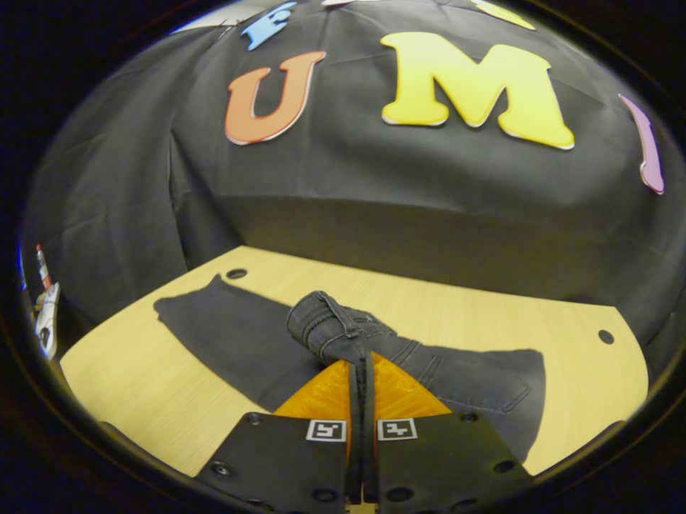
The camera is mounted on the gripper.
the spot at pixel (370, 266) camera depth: 24 in
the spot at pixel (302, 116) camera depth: 18 in
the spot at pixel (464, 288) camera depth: 23 in
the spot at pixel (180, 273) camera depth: 33 in
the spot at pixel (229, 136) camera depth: 22 in
